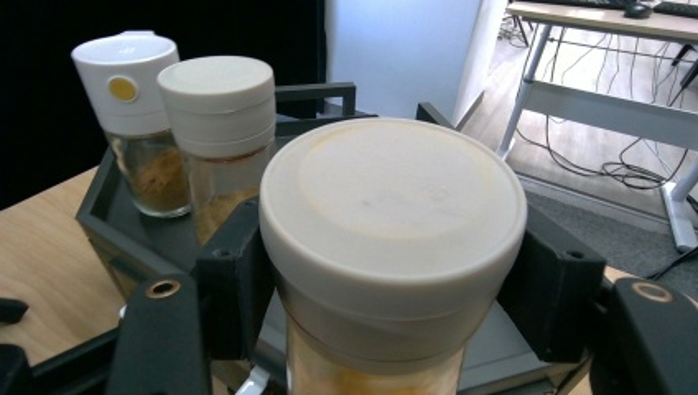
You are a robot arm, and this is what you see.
need distance the spice jar at pixel <394, 247> to the point at <516, 216>
A rough figure will do.
I get 26 millimetres.
Work out whether the point at <516, 216> or the point at <646, 145> is the more distant one.
The point at <646, 145>, by depth.
How much distance separates the camera from the spice jar at pixel <394, 247>? A rough figure will do.
62 millimetres from the camera.
In this photo, does the point at <88, 137> lie less than 2000 millimetres from the point the shot was taken from?
Yes
the point at <221, 290> vs the point at <30, 188>, which is further away
The more distant is the point at <30, 188>.
Need depth of the point at <201, 142> from the camera. A rough figure will do.
Looks like 167 millimetres.
